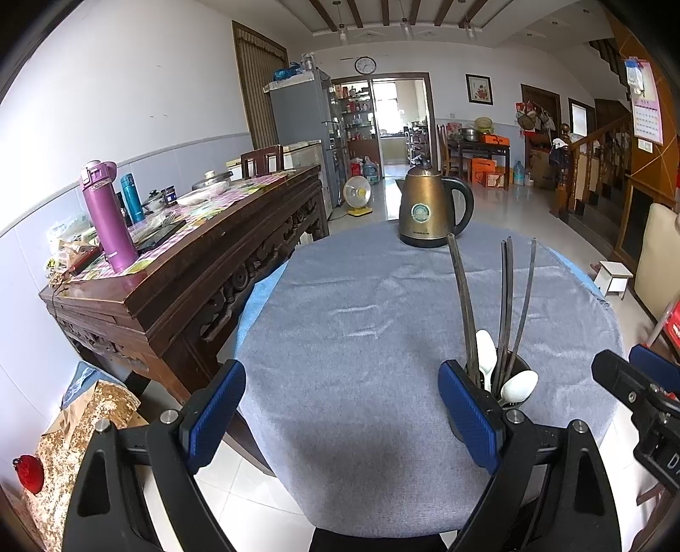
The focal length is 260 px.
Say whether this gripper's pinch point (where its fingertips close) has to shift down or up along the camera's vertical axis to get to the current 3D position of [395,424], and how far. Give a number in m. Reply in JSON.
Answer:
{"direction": "down", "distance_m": 0.133}

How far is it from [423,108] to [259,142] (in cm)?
319.6

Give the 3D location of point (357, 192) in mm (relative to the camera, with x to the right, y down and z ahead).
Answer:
(185, -1038, 2596)

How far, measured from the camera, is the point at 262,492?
0.688 meters

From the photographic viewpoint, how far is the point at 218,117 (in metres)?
1.643

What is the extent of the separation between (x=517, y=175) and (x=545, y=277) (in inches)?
178.02

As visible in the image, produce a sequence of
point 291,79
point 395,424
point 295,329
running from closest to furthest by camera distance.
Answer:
point 395,424, point 295,329, point 291,79

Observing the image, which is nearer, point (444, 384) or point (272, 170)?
point (444, 384)

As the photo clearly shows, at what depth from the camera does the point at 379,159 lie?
418.9 cm

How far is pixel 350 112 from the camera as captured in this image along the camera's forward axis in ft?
12.449

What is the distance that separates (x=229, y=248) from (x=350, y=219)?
2.271 m

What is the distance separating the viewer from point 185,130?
1.320 m

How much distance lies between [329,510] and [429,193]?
2.209ft

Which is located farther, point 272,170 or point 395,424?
point 272,170

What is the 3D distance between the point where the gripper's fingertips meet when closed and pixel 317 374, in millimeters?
268

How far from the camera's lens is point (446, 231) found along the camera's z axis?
25.41 inches

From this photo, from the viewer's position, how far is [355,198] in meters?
2.621

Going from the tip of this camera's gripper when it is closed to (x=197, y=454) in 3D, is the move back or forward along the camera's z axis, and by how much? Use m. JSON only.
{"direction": "back", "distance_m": 0.068}

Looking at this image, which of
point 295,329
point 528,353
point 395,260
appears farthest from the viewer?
point 395,260

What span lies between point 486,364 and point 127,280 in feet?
1.642

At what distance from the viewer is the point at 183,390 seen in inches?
14.69

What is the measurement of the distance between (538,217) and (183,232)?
3.296 metres

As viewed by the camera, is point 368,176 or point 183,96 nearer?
point 183,96

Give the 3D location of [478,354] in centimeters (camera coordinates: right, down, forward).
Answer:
(14.5, 6.6, 23.9)

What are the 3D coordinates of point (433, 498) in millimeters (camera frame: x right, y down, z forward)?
(102, 226, 203)

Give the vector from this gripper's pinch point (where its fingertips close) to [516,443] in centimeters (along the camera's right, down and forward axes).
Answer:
(5.1, 0.9, -7.8)

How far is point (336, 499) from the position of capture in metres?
0.223
